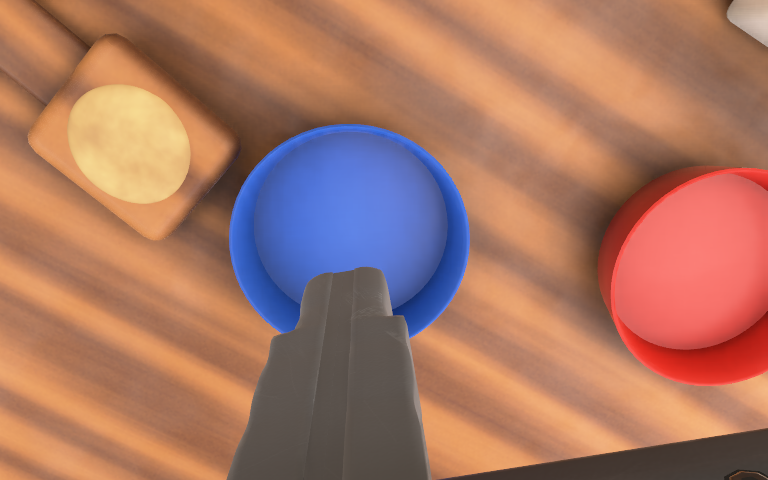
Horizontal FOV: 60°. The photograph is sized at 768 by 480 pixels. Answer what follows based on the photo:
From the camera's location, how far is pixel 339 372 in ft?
0.409

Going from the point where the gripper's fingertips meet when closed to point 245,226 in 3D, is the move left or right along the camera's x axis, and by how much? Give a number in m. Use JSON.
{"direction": "left", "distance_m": 0.053}

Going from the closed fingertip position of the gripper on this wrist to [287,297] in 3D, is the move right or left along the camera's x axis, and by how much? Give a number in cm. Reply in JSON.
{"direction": "left", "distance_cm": 3.7}

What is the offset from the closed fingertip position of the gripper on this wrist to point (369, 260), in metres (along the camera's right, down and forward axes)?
(0.002, -0.010, 0.132)

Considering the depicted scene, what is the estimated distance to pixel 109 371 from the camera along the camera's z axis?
339 millimetres

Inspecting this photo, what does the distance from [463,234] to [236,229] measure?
0.324 ft

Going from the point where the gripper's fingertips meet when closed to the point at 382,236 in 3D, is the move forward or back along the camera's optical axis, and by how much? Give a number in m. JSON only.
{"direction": "forward", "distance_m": 0.129}

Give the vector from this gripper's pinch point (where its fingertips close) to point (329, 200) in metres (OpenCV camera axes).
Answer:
(-0.016, -0.038, 0.123)

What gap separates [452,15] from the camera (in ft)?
0.966

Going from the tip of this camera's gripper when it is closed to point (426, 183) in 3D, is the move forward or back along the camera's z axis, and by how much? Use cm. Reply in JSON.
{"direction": "forward", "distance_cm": 12.2}

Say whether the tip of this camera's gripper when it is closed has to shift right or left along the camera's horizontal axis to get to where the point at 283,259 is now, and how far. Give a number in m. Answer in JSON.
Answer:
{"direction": "left", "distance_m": 0.039}

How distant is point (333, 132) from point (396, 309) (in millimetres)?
91

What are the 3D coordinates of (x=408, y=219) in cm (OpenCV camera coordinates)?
(1.1, -1.0, 31.1)

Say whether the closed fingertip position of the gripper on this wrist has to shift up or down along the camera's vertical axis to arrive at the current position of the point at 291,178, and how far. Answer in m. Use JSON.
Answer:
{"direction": "up", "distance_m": 0.048}

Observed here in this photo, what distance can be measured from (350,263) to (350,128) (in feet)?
0.235

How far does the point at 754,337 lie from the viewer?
32.8cm

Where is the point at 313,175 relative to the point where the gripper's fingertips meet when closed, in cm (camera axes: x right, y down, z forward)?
(-2.3, -4.9, 12.0)

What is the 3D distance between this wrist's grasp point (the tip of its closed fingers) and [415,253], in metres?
0.135

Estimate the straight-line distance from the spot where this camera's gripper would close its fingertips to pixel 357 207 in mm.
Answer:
129

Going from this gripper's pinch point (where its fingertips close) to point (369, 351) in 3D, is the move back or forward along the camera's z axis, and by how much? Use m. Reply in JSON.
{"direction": "back", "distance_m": 0.055}
